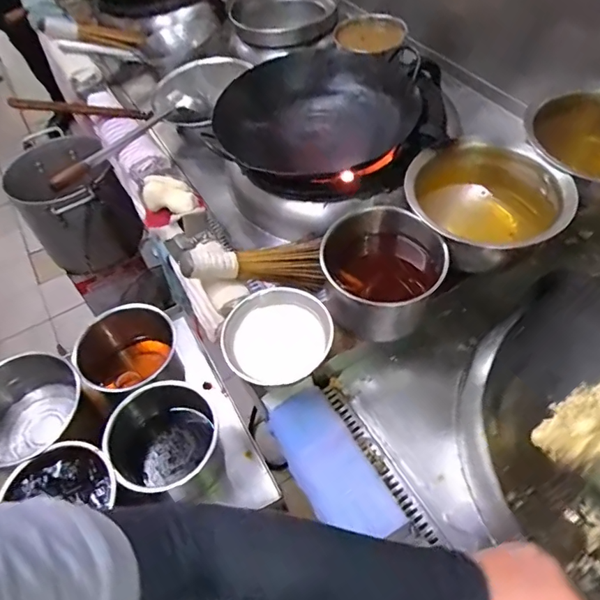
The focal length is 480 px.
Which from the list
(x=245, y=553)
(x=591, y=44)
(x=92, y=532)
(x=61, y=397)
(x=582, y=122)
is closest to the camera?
(x=92, y=532)

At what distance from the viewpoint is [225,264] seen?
2.801 ft

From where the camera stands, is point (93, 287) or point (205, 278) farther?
point (93, 287)

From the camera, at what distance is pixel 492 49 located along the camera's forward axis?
3.767 feet

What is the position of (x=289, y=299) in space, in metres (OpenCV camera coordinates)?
(-0.017, -0.001, 0.764)

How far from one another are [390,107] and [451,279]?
0.584 metres

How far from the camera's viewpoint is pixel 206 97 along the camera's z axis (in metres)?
1.284

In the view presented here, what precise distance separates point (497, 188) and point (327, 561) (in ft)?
2.292

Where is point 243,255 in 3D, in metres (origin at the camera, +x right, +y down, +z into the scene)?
(-0.102, -0.081, 0.871)

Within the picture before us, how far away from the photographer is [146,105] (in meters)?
1.561

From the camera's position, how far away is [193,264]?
2.590ft

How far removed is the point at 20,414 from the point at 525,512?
29.74 inches

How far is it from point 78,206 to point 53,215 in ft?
0.340

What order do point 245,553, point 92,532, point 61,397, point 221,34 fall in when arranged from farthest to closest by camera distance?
point 221,34
point 61,397
point 245,553
point 92,532

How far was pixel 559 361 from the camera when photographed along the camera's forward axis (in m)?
0.633

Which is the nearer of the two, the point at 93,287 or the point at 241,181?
the point at 241,181

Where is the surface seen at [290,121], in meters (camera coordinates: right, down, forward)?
(-0.023, -0.439, 1.171)

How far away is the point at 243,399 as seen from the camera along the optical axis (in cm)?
157.9

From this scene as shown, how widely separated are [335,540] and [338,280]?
1.522 feet

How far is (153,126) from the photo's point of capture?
122.3 cm

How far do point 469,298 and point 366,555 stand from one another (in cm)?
56.3

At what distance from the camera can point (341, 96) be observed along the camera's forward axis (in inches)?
45.97

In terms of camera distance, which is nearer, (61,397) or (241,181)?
(61,397)
